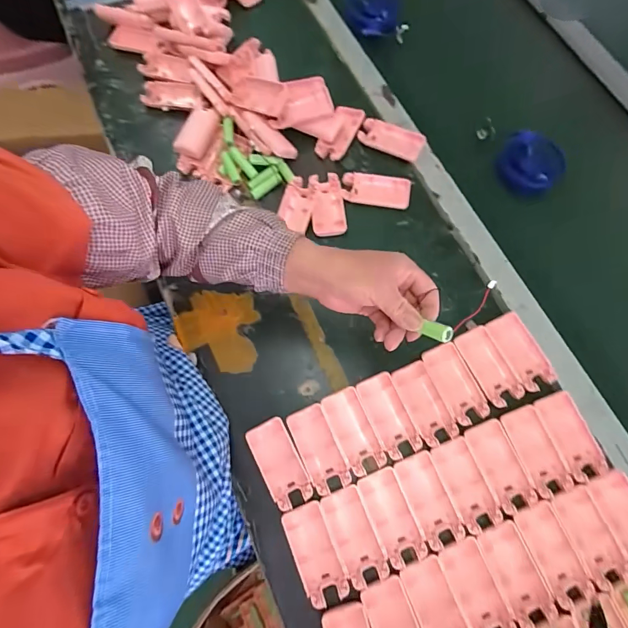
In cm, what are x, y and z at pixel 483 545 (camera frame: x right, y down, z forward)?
(17.7, 24.1, 38.3)

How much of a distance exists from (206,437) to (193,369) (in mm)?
102

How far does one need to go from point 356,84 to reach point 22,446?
0.658 m

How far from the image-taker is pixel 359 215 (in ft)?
1.754

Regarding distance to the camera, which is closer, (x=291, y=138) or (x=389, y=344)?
(x=389, y=344)

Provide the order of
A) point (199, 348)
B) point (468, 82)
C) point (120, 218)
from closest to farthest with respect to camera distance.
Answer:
1. point (120, 218)
2. point (199, 348)
3. point (468, 82)

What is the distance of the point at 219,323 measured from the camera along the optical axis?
48.8 cm

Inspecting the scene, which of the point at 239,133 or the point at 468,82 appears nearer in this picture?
the point at 239,133

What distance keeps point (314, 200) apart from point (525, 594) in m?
0.520

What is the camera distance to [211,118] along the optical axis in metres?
0.567

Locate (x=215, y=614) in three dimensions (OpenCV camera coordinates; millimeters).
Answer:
(-182, 559, 696)

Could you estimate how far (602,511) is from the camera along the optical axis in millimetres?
397

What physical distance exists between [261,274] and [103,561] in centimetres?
23.8

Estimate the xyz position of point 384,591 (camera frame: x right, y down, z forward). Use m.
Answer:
(0.073, 0.289, 0.384)

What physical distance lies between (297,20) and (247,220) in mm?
547

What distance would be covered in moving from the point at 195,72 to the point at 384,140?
30.2cm

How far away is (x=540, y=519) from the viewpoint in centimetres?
39.7

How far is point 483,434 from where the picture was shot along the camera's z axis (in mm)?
424

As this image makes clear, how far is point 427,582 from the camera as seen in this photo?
1.278 ft

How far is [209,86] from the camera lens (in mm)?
569

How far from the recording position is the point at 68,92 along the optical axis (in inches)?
43.35

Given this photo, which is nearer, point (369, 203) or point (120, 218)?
point (120, 218)

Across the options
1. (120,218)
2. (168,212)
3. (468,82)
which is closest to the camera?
(120,218)
